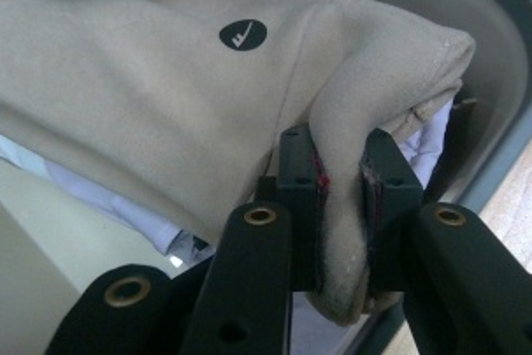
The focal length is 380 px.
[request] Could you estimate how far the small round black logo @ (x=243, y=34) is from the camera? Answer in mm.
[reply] Approximately 125 mm.
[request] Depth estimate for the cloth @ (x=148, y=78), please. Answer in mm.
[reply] I'd say 118 mm.
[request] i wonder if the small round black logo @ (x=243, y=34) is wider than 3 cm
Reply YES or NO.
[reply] NO.
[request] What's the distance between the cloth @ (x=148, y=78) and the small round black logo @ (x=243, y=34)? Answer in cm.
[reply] 3 cm
